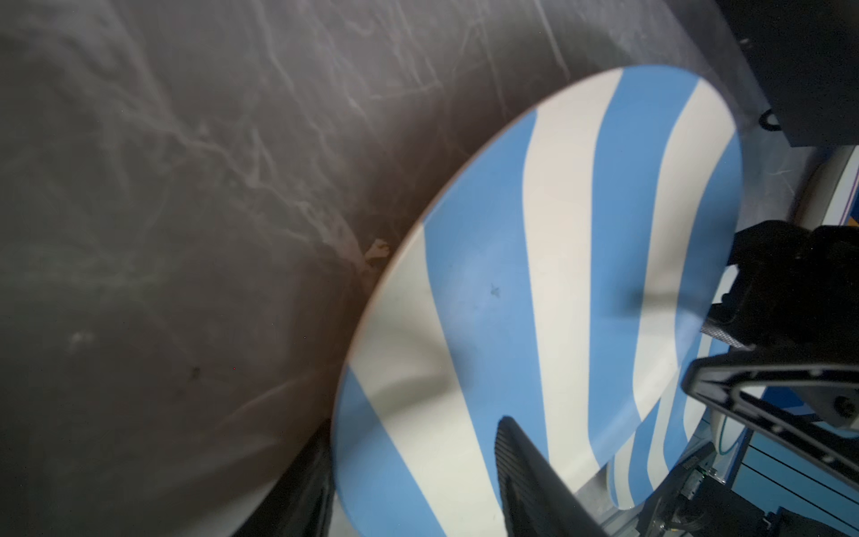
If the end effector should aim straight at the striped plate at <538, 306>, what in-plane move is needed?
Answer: 1.6 in right, 1.1 in up
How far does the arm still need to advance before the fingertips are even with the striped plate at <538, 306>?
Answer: 1.0 in
